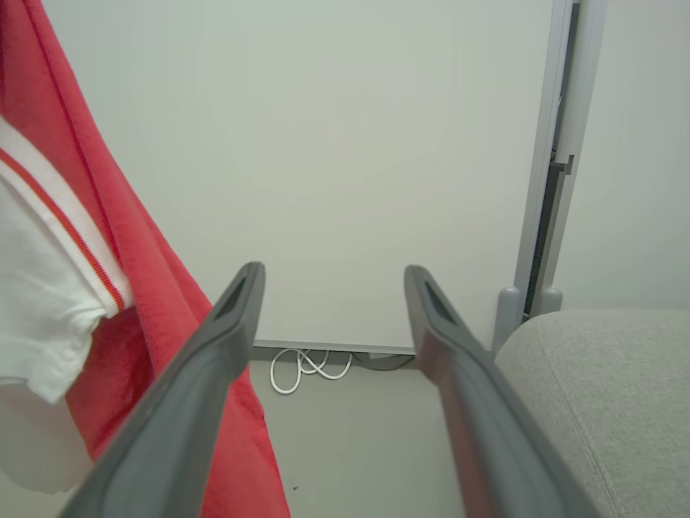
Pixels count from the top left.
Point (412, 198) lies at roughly 68 cm from the camera.
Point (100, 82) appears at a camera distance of 66 cm.
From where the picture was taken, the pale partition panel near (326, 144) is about 65 cm away.
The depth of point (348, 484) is 61 cm.
